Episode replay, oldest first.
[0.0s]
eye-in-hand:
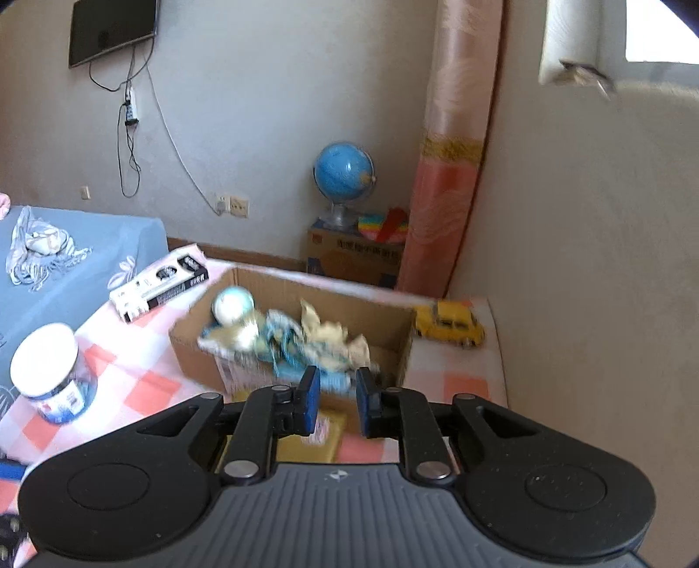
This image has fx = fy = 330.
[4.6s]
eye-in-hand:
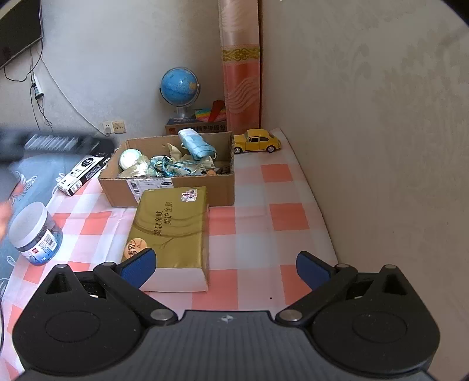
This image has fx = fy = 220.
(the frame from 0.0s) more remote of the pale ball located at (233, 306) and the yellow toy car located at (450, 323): the yellow toy car
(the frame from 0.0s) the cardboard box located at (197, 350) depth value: 27.7 centimeters
